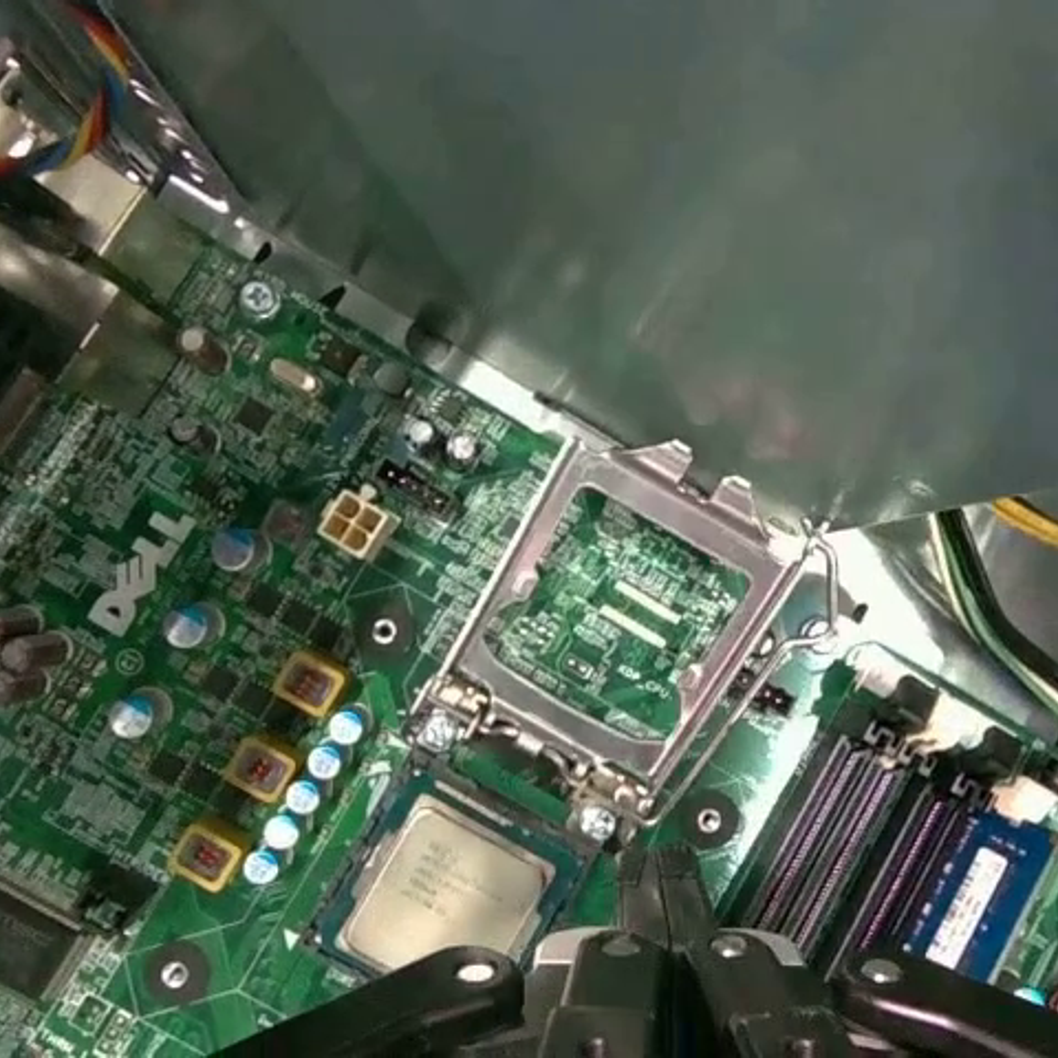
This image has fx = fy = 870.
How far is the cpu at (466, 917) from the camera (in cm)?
16.7
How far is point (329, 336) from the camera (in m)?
0.176
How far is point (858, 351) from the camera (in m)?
0.090
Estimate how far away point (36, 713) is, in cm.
16.6
